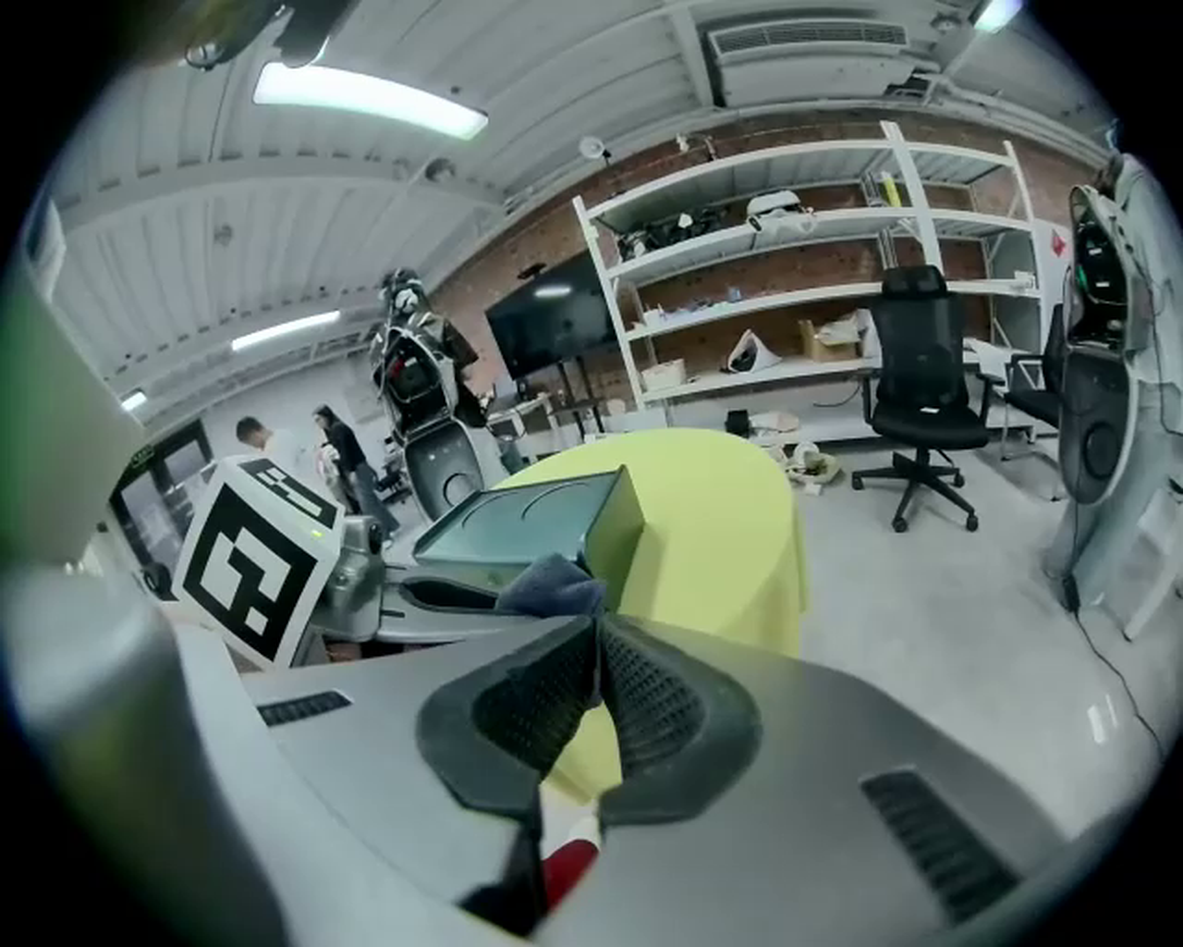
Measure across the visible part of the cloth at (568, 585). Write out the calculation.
Actual size ≈ 6.5 cm
Edges: (509, 585), (605, 585)
Size in the image = 605 - 509 = 96 px
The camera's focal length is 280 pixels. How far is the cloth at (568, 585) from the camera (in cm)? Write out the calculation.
Distance = focal length · actual size / size in the image = 280 · 6.5 / 96 = 19.0 cm
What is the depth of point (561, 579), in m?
0.181
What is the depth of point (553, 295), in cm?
202.2
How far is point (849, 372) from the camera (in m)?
1.721
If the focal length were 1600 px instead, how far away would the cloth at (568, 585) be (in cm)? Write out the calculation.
Distance = focal length · actual size / size in the image = 1600 · 6.5 / 96 = 108.3 cm
